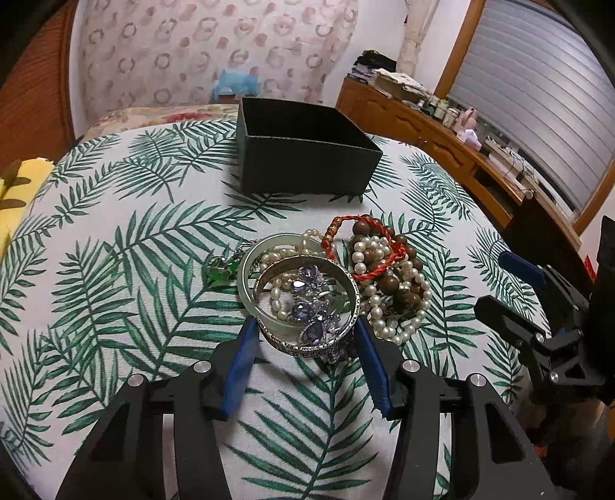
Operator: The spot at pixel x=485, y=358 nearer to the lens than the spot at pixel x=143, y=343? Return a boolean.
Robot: False
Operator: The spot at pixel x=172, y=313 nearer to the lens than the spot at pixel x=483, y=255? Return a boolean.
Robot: True
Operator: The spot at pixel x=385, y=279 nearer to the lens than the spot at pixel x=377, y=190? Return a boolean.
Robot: True
